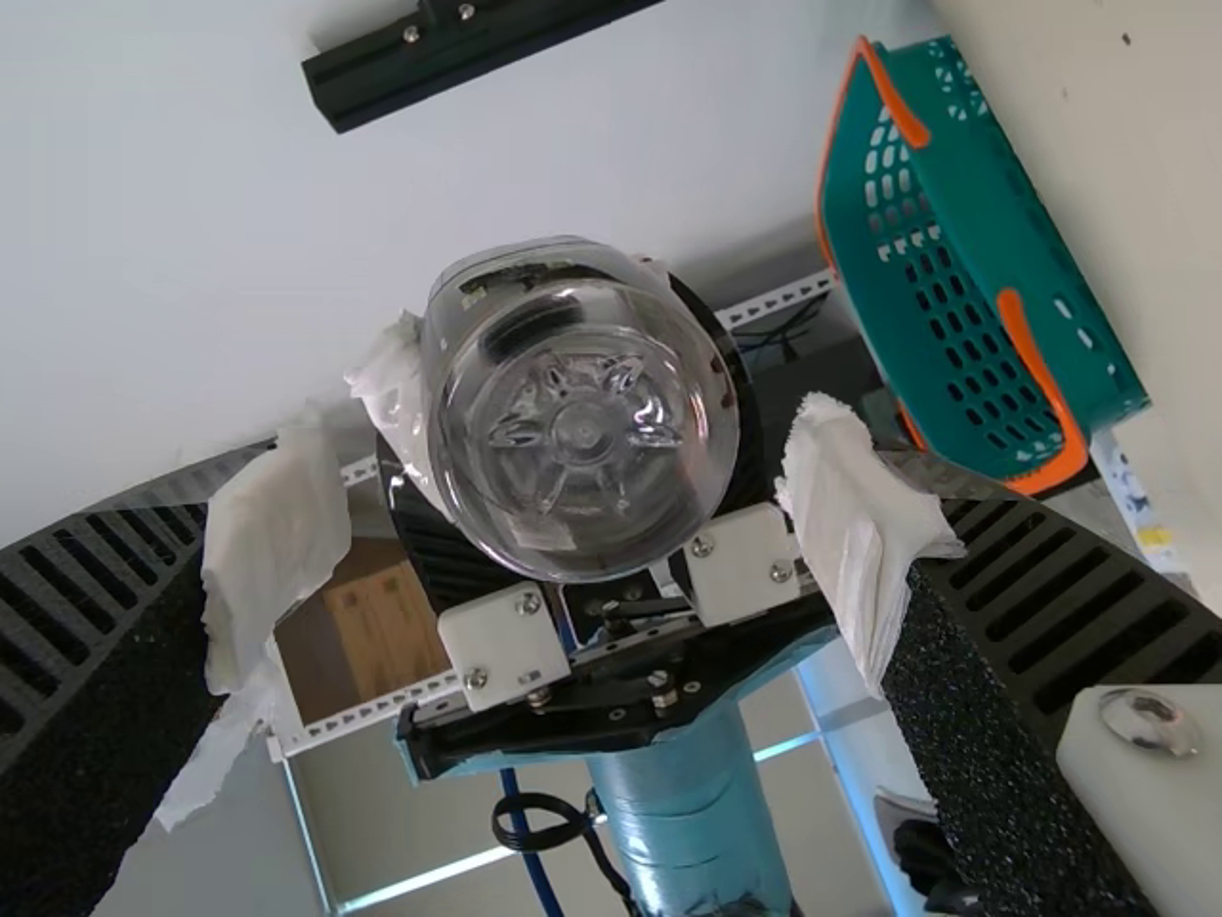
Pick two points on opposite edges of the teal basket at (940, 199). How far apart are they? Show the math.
True size ≈ 38.8 cm
Edges: (845, 77), (1066, 479)
Apparent size = √((1066 − 845)² + (479 − 77)²) = 459 px
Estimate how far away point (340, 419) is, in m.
1.275
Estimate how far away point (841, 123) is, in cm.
70.8
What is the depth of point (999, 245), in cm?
52.9
